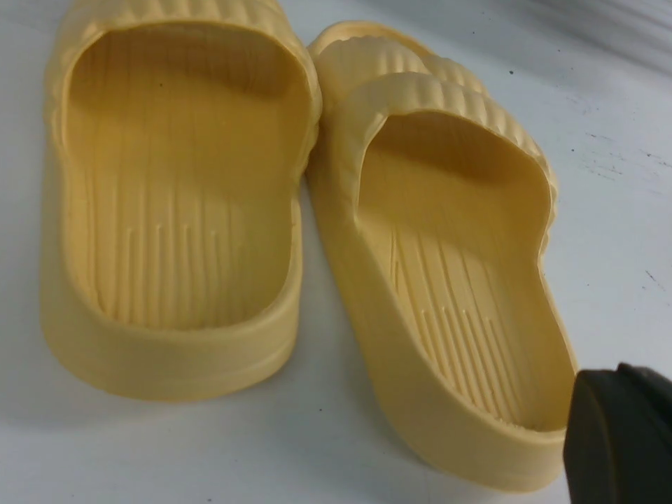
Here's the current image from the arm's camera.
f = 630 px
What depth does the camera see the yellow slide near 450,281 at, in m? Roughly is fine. Roughly 0.26 meters
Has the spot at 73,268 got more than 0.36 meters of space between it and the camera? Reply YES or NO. NO
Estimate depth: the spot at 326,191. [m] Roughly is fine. Roughly 0.26 meters
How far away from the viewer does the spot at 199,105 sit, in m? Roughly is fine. Roughly 0.28 meters
